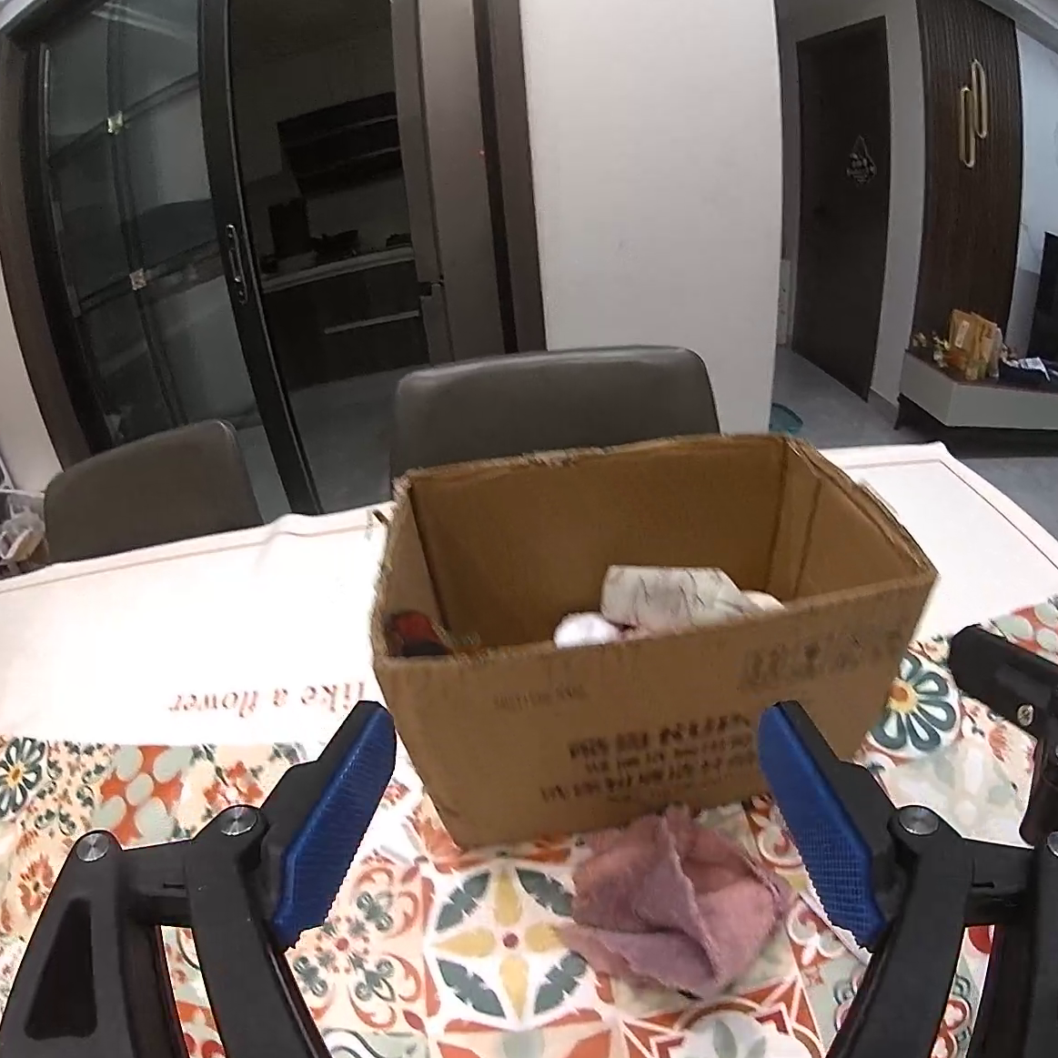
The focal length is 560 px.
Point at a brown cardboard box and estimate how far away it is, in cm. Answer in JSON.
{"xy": [674, 716], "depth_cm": 21.4}
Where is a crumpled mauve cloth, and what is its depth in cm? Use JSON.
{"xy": [674, 906], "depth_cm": 18.3}
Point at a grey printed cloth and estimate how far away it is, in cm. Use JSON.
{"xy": [664, 593], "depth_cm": 27.9}
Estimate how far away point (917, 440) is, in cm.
216.1
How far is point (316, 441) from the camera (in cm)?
246.2
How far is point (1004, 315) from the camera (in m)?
1.96
